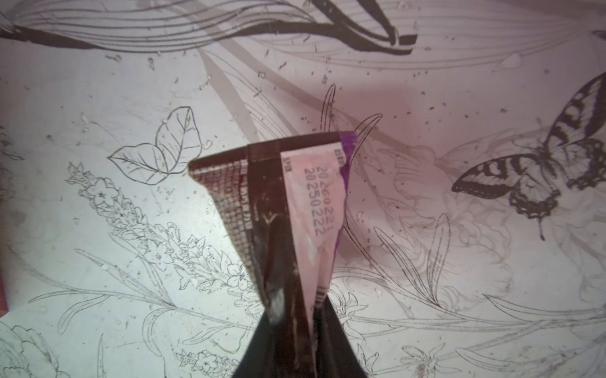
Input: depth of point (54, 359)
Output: Approximately 18.7 cm.
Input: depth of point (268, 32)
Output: Approximately 11.7 cm.
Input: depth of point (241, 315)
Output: Approximately 16.1 cm.
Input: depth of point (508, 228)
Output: Approximately 13.2 cm.
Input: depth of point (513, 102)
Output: Approximately 11.6 cm.
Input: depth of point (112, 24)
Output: Approximately 12.1 cm.
